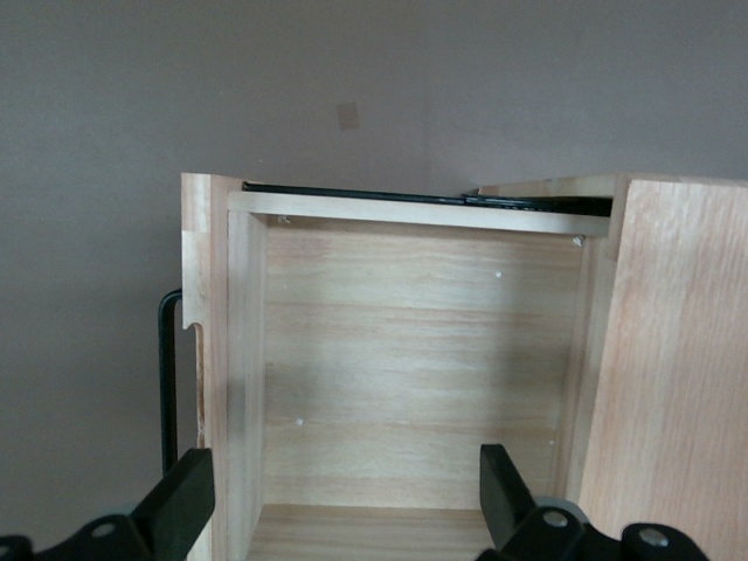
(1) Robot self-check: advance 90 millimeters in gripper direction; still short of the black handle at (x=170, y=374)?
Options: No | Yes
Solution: Yes
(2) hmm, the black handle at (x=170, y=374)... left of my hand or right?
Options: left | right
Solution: left
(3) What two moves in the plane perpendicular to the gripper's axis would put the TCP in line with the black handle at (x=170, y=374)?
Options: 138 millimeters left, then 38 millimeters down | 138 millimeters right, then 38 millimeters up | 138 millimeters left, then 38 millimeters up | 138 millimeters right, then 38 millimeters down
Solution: 138 millimeters left, then 38 millimeters down
